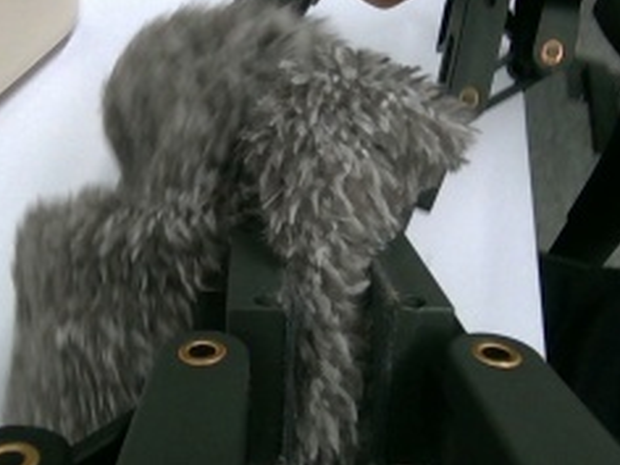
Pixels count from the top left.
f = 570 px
how far between point (240, 266) and point (130, 229)
[A] 3.1 cm [B] 6.2 cm
[A] 3.1 cm
Point (510, 198) is it farther from camera than point (616, 271)?
[A] No [B] Yes
[A] No
Guess how far point (130, 229) is from the lens.
[A] 2.4 cm [B] 10.7 cm [C] 5.0 cm [D] 1.1 cm
[B] 10.7 cm
Say the depth of point (240, 266).
[A] 17.6 cm [B] 8.8 cm
[B] 8.8 cm
Check which of point (374, 95) and point (479, 271) is farther from the camera.
[A] point (374, 95) [B] point (479, 271)
[B] point (479, 271)
Point (98, 177) — depth?
[A] 26.8 cm [B] 19.1 cm
[A] 26.8 cm
How far is point (374, 95) located from point (510, 198)?
[A] 23.4 cm [B] 16.7 cm [C] 32.8 cm
[A] 23.4 cm
